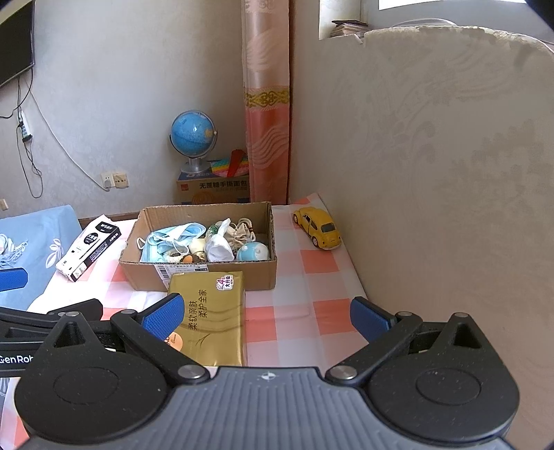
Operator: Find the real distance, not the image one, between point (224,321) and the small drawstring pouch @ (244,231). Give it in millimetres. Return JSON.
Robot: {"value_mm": 165}
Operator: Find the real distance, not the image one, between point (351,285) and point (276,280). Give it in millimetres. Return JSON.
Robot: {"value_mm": 116}
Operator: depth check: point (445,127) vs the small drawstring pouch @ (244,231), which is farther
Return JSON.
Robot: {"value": "small drawstring pouch @ (244,231)"}
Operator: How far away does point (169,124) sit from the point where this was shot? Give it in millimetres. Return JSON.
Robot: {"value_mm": 1111}
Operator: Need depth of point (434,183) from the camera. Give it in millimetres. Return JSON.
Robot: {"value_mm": 205}
